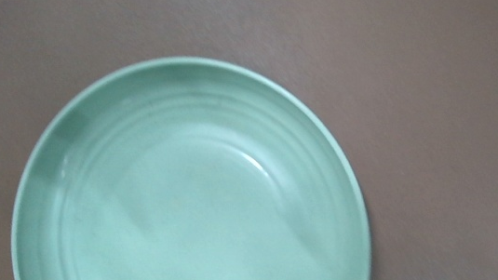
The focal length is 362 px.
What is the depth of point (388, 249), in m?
0.196
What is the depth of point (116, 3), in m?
0.223
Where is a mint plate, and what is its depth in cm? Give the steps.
Position in the image: (346, 184)
Edges: (21, 177), (370, 261)
Size in pixels = sqrt((370 - 21)**2 + (261 - 177)**2) = 359 px
Real size ~ 19.7 cm
Distance from the camera = focal length * real size / size in pixels = 362 * 19.7 / 359 = 19.9 cm
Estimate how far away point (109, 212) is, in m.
0.216
